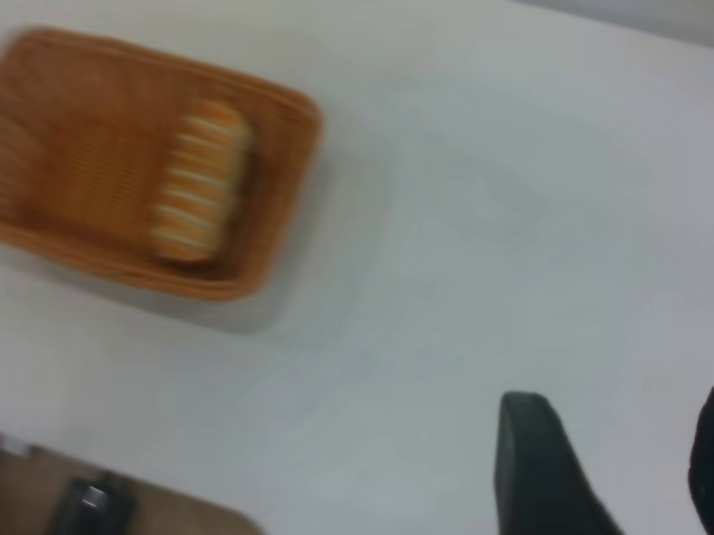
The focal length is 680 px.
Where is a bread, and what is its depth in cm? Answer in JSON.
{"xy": [201, 178], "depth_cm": 58.2}
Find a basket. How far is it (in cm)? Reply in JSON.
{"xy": [78, 145], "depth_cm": 66.5}
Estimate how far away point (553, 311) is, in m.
0.605
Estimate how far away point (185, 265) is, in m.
0.622
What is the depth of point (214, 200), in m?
0.590
